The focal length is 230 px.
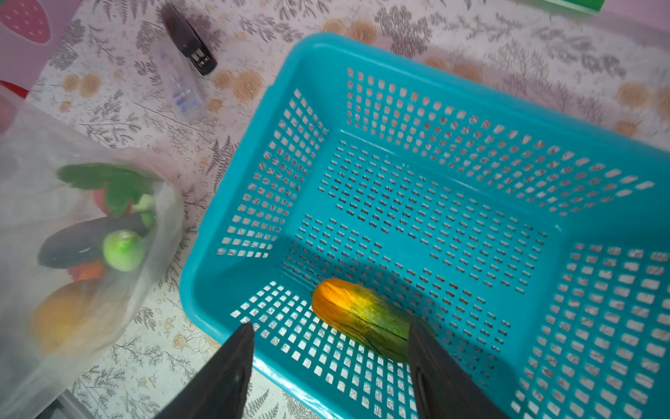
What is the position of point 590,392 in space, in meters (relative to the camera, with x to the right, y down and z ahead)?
(0.203, 0.138, 0.184)

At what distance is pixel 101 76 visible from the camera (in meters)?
0.387

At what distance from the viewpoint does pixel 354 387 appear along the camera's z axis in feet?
0.628

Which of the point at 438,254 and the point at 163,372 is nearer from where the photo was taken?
the point at 438,254

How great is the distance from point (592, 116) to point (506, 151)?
0.515ft

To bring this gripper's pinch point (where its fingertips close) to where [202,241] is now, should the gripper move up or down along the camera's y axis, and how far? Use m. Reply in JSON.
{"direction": "up", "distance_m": 0.020}

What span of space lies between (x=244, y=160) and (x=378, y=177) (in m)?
0.159

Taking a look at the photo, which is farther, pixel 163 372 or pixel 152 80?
pixel 152 80

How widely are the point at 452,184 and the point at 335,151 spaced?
14.7cm

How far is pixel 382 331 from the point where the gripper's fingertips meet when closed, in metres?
0.156

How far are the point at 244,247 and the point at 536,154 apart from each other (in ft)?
0.919

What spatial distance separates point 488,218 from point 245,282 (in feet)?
0.905

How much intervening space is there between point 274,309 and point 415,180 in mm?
208

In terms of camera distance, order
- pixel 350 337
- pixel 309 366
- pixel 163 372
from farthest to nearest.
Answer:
pixel 163 372, pixel 350 337, pixel 309 366

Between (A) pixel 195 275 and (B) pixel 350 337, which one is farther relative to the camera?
(B) pixel 350 337

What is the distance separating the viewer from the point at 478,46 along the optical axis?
29.6 cm

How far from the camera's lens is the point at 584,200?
0.214 metres

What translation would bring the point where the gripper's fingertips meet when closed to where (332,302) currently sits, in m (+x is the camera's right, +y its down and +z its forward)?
(0.002, 0.043, 0.144)

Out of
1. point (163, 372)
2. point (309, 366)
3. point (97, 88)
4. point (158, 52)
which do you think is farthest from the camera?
point (97, 88)

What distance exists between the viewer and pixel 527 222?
26.0cm

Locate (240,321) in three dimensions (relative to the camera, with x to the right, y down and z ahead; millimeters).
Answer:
(-79, 95, 203)

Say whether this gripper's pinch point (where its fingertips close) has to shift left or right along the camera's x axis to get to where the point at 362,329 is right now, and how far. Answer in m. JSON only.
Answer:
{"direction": "right", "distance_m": 0.031}

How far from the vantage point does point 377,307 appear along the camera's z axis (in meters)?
0.231

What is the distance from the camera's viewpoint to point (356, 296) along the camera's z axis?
23.5cm

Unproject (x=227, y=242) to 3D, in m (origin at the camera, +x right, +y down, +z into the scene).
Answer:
(-0.100, 0.035, 0.228)

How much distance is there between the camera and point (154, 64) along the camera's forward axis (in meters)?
0.373

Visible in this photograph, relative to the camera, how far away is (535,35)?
0.943ft
